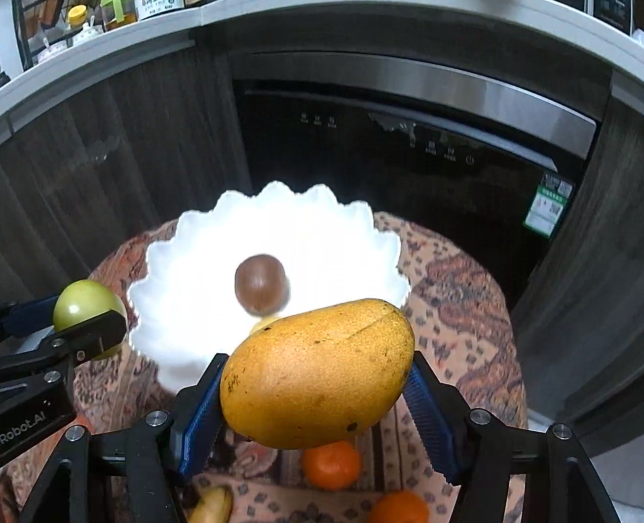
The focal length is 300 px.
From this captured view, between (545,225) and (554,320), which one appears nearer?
(545,225)

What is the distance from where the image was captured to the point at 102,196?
0.427 m

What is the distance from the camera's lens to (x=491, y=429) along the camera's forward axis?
6.2 cm

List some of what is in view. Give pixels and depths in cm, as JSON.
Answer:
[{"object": "dishwasher", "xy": [411, 143], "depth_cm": 39.2}, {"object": "apple", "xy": [83, 308], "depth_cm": 12.5}, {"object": "patterned cloth", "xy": [451, 281], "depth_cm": 34.8}, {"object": "yellow mango", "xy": [318, 372], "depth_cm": 8.7}, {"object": "kiwi", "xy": [260, 283], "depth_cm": 30.1}]

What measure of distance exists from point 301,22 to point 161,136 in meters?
0.322

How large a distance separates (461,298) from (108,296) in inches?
13.43

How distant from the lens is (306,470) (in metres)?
0.197

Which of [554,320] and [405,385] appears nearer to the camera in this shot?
[405,385]

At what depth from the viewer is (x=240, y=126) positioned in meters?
0.574

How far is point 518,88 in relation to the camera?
250 mm

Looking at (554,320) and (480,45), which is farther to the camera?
(554,320)

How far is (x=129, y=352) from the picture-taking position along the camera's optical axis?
298 millimetres

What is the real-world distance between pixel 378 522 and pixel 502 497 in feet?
0.593

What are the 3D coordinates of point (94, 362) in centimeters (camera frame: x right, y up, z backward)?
(-28.2, -12.2, -28.4)

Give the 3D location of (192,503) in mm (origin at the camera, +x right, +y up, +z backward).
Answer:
(-113, -210, -186)

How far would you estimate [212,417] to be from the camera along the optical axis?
0.081 meters

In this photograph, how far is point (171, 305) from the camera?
1.011 ft

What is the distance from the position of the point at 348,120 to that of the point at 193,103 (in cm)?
31.7
